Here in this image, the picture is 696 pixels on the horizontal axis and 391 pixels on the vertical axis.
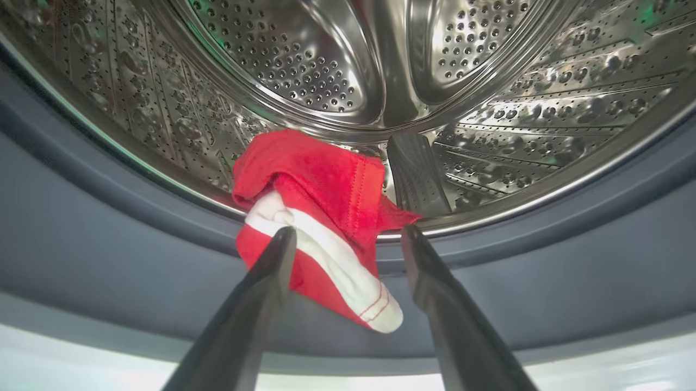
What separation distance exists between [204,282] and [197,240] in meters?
0.03

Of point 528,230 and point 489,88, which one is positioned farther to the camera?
point 489,88

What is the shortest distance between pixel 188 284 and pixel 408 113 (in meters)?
0.36

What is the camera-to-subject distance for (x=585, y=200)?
138 mm

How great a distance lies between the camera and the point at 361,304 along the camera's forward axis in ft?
0.42

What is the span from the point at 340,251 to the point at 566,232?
123mm

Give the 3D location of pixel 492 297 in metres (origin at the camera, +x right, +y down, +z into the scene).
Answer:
(0.082, 0.050, 0.149)

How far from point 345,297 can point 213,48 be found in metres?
0.36

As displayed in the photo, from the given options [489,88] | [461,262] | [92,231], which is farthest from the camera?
[489,88]

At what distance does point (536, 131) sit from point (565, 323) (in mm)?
259

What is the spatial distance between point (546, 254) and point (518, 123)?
24.1 cm

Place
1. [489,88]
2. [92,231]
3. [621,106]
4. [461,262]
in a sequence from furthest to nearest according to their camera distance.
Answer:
[489,88], [621,106], [461,262], [92,231]

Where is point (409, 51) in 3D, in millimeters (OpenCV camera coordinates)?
(81, -209, 343)

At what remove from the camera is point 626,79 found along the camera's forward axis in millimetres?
244

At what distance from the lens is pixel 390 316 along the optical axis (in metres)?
0.13

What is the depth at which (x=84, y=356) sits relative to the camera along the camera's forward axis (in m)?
0.10

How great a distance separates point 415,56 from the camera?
34.7 cm

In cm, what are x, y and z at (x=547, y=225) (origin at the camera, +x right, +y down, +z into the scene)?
(11.4, 0.9, 14.9)

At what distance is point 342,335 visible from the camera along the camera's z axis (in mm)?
151

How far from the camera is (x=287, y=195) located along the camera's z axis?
0.456 feet

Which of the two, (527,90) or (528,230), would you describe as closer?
(528,230)

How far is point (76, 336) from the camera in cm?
9.6

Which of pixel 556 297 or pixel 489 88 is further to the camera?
pixel 489 88
